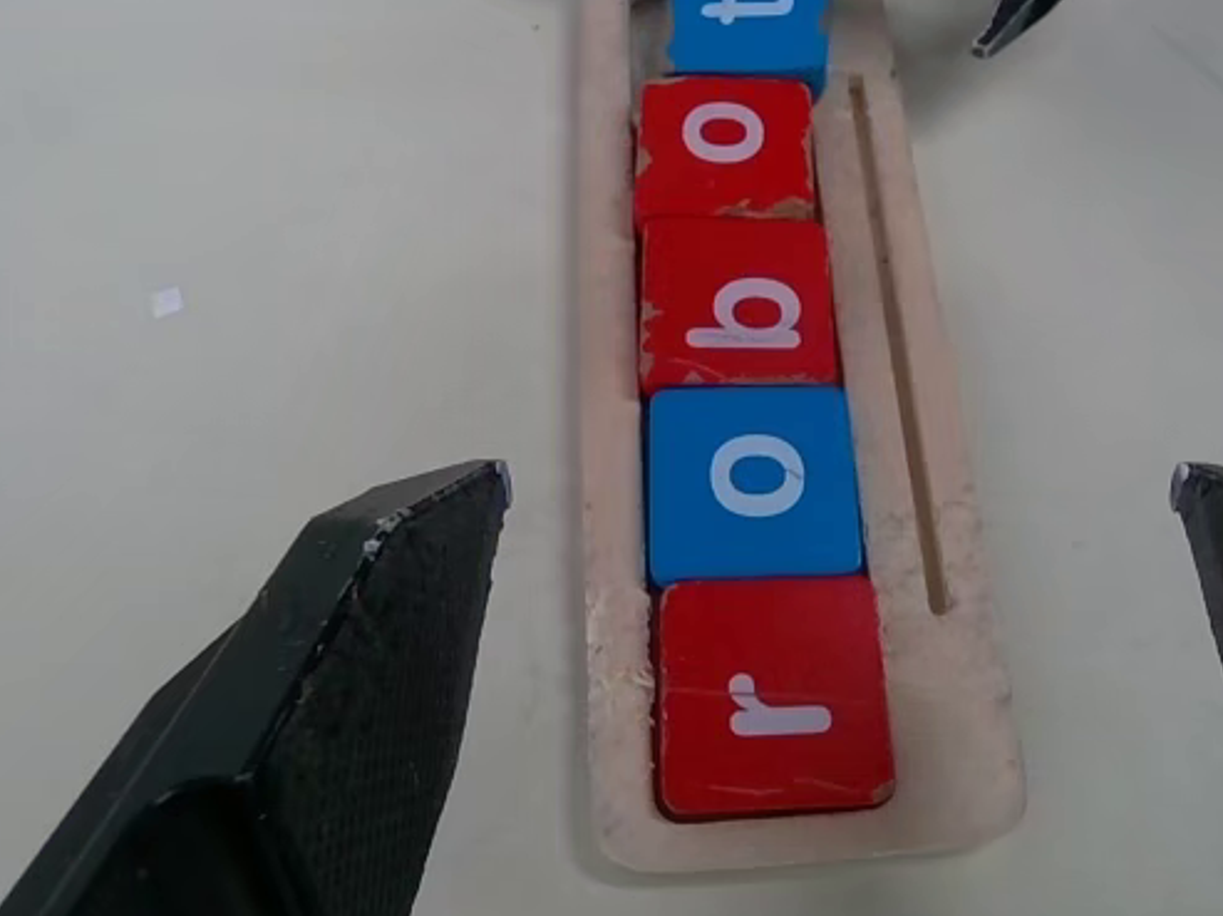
In reality, the red tile at pixel (772, 688) is 3 cm wide.
